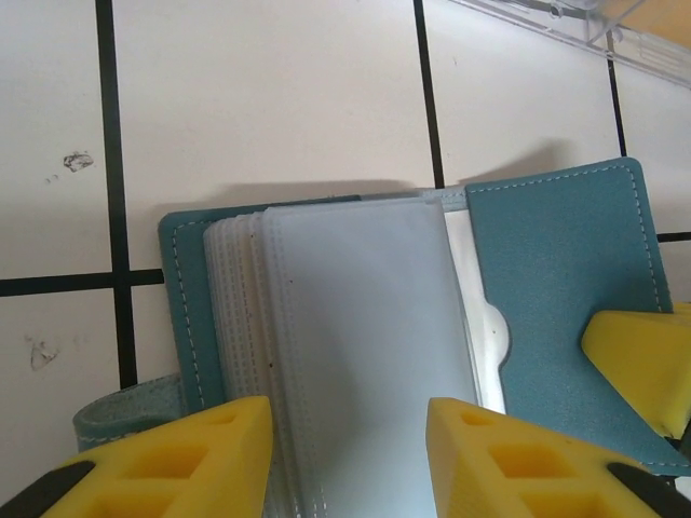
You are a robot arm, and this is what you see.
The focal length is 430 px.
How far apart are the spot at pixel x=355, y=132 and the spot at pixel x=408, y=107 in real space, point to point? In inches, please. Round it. 1 in.
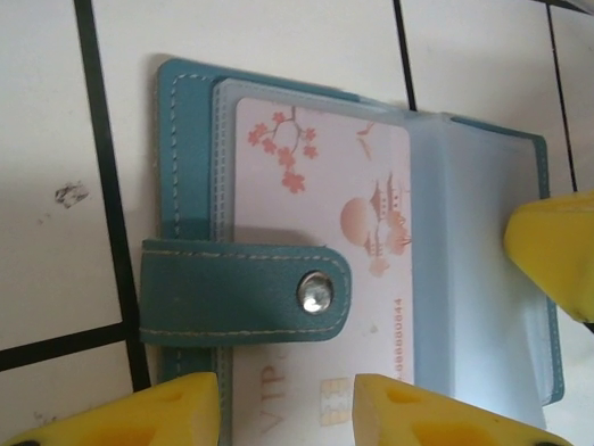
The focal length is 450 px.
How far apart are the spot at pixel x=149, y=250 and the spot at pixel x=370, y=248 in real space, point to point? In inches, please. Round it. 2 in.
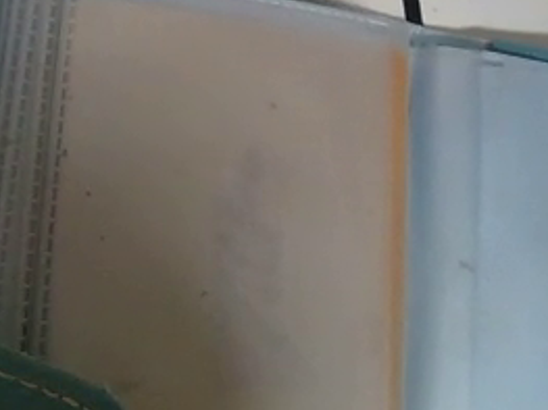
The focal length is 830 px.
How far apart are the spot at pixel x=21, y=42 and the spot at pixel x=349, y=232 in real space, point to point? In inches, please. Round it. 2 in.
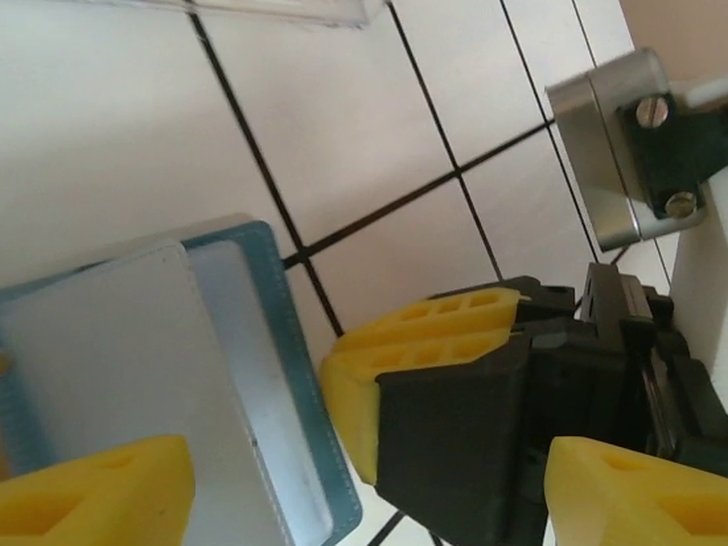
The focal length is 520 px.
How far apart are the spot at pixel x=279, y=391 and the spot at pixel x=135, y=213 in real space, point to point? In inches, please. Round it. 3 in.
